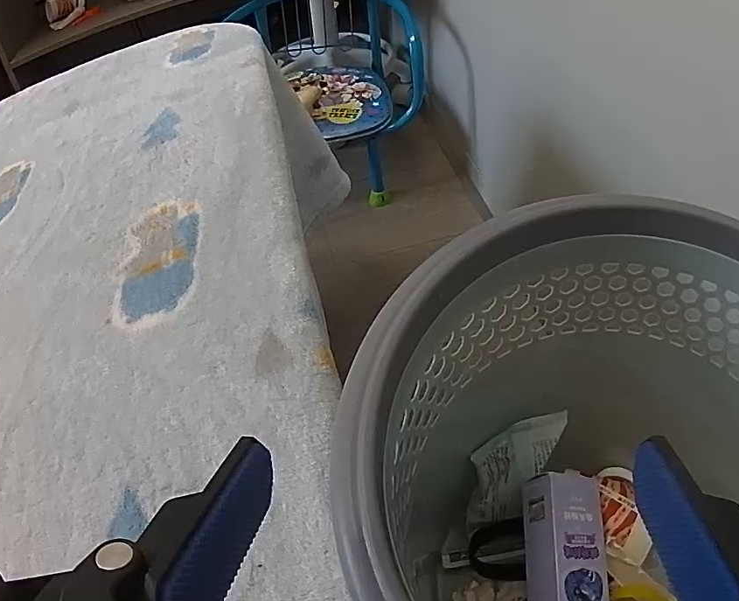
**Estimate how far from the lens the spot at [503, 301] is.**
9.9 inches from the camera.

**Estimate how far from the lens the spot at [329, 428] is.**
8.2 inches from the camera.

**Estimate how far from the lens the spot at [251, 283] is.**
10.3 inches from the camera.

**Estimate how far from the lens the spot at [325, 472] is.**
7.8 inches from the camera.

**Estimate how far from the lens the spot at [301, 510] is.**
7.4 inches from the camera.

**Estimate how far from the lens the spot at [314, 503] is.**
7.5 inches from the camera.

